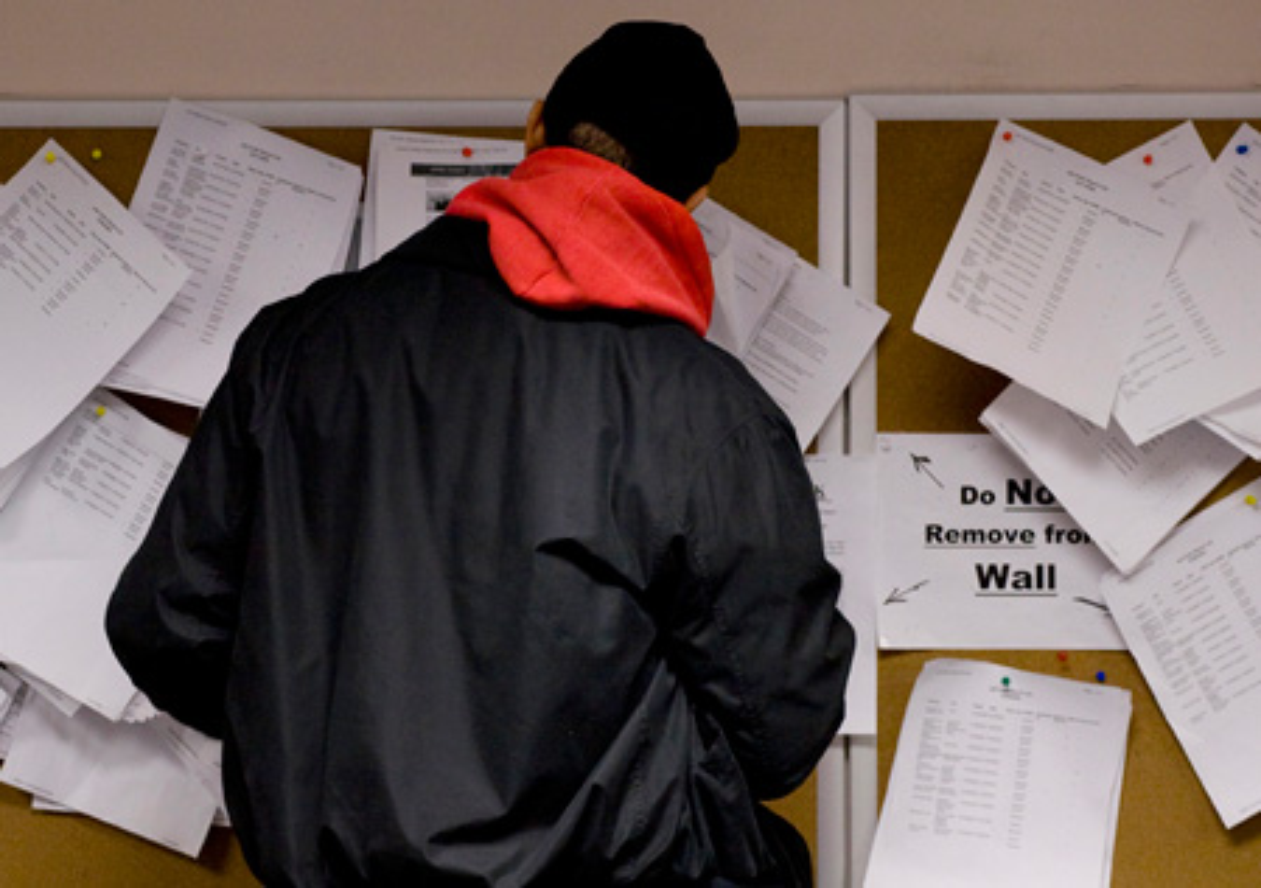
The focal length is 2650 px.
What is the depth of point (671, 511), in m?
2.228
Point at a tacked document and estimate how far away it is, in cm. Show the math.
Pixel: (231, 239)
Opposite edges: (161, 396), (278, 135)
Size in pixels = sqrt((278 - 161)^2 + (396 - 135)^2) = 286 px
Real size: about 31.2 cm
Depth = focal length * real size / size in pixels = 2650 * 31.2 / 286 = 289.1 cm
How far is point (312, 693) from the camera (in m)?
2.255
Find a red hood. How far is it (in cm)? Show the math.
Pixel: (592, 239)
Opposite edges: (460, 191), (713, 287)
Size in pixels = sqrt((713 - 460)^2 + (287 - 191)^2) = 271 px
Real size: about 23.2 cm
Depth = focal length * real size / size in pixels = 2650 * 23.2 / 271 = 226.9 cm
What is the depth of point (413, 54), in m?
2.908
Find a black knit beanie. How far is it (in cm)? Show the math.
Pixel: (648, 105)
Opposite edges: (573, 60), (732, 149)
Size in pixels = sqrt((732 - 573)^2 + (149 - 60)^2) = 182 px
Real size: about 16.1 cm
Depth = focal length * real size / size in pixels = 2650 * 16.1 / 182 = 234.4 cm
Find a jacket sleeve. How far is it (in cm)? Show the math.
Pixel: (191, 564)
Opposite edges: (163, 710), (256, 323)
Size in pixels = sqrt((256 - 163)^2 + (710 - 323)^2) = 398 px
Real size: about 35.5 cm
Depth = focal length * real size / size in pixels = 2650 * 35.5 / 398 = 236.4 cm
